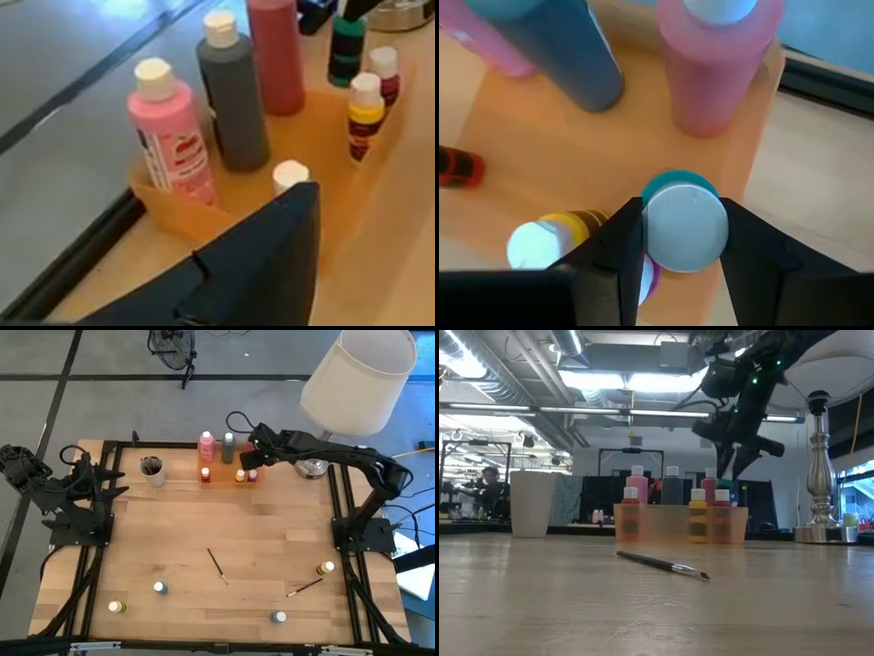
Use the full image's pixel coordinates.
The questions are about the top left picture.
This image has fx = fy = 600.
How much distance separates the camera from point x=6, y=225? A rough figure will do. Approx. 6 ft.
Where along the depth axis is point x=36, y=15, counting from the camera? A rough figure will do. Approx. 9 ft.
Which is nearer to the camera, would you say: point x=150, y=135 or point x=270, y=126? Point x=150, y=135.
